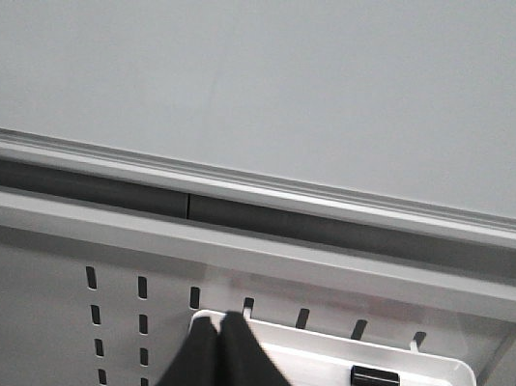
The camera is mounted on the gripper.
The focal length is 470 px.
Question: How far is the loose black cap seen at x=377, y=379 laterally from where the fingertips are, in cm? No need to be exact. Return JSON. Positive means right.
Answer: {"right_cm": 11}

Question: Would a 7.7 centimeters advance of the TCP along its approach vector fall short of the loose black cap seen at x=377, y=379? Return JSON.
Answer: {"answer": true}

